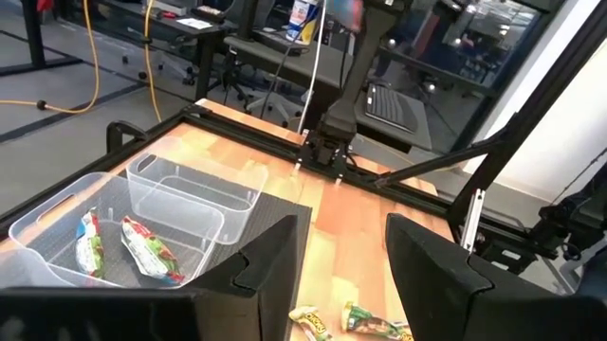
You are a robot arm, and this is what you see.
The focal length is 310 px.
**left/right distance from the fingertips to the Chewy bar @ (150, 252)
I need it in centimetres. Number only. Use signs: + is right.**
-21.0

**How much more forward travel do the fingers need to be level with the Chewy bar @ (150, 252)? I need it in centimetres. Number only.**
23.4

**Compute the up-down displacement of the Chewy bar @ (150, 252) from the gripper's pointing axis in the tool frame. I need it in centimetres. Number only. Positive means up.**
-17.2

